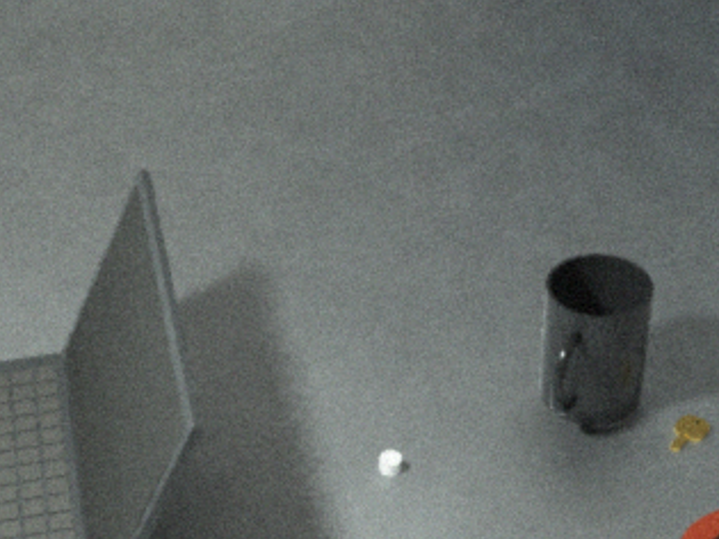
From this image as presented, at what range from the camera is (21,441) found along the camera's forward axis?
127.9 cm

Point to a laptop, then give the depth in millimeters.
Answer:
(1,480), 1244 millimeters

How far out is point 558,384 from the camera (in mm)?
1239

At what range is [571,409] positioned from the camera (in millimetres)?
1296

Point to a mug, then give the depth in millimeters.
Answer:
(590, 346), 1253 millimeters

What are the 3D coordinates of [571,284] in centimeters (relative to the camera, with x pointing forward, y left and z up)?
(131.1, -16.6, -1.2)

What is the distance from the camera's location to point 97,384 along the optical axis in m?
1.253

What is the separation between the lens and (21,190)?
157.8cm

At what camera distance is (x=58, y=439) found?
128.0 centimetres

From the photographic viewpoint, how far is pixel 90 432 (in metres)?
1.240

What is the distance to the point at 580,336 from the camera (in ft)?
4.094
